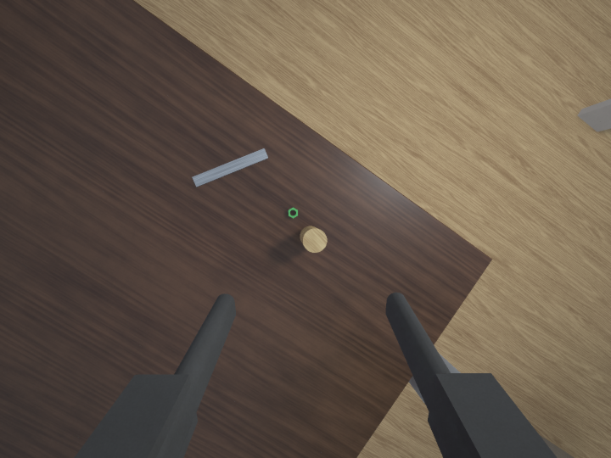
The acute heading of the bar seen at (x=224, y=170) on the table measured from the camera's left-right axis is 23 deg.
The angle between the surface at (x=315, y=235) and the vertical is 90 deg.
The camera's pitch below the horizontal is 85 deg.
